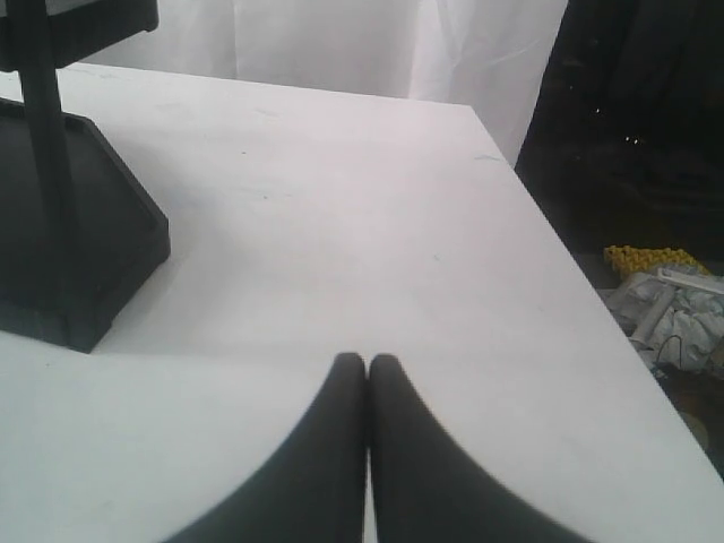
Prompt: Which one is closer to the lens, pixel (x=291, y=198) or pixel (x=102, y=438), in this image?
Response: pixel (x=102, y=438)

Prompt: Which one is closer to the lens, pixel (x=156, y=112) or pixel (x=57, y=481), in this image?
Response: pixel (x=57, y=481)

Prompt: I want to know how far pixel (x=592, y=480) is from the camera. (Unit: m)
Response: 0.284

